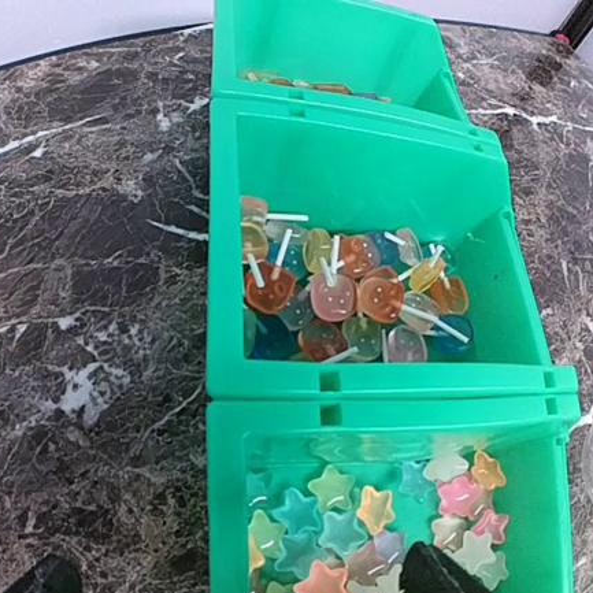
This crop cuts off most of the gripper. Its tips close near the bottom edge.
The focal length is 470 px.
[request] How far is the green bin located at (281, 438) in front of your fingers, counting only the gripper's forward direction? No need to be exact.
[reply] 5 cm
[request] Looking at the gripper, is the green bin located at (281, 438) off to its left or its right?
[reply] right
